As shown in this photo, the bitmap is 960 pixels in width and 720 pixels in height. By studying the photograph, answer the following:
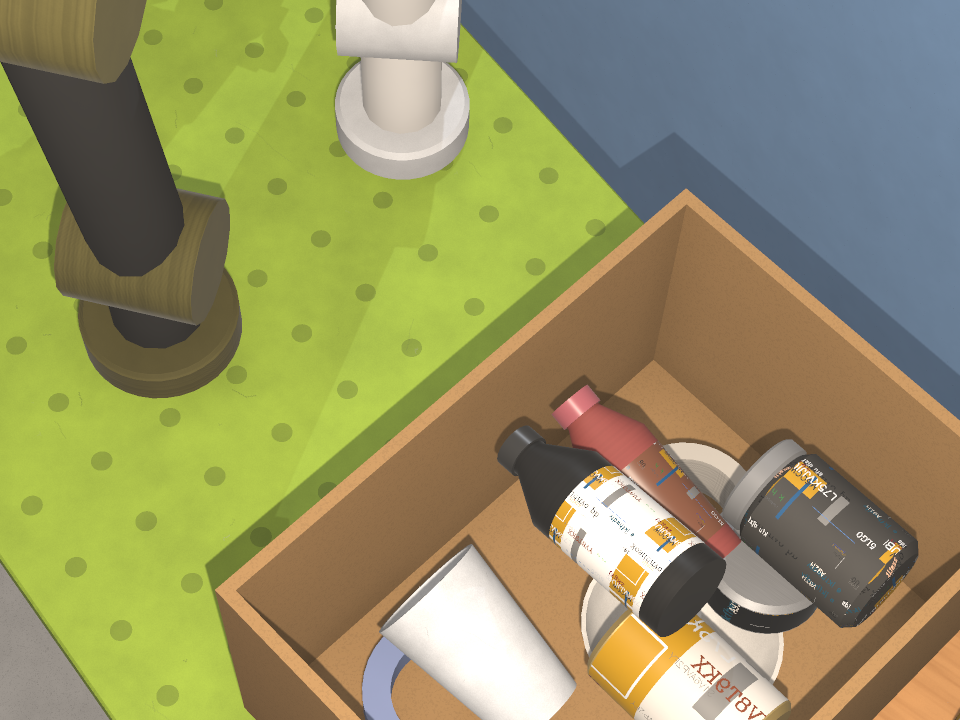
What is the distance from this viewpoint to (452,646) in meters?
1.300

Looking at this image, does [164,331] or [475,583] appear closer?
[475,583]

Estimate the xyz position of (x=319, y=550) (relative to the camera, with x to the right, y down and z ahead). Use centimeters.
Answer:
(-9.8, 11.6, 125.7)

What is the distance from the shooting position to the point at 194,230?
54.07 inches

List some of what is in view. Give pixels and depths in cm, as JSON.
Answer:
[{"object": "jar", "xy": [820, 533], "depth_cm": 127.1}, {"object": "cup", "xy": [479, 643], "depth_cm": 130.0}]

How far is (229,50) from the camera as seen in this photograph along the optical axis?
164.1 cm

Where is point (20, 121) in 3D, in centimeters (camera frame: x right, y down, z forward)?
(-35.8, -18.6, 160.5)

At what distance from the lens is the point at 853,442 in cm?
136.2

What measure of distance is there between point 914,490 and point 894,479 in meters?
0.017

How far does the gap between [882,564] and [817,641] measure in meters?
0.176

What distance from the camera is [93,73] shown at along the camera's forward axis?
106.6 cm

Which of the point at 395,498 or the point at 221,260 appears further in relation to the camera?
the point at 221,260

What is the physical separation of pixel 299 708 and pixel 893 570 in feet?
1.217

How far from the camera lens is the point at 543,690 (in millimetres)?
1309

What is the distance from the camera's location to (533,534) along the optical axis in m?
1.450

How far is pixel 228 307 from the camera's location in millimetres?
1494

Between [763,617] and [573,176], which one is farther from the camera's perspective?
[573,176]

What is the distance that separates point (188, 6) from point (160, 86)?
0.263 feet
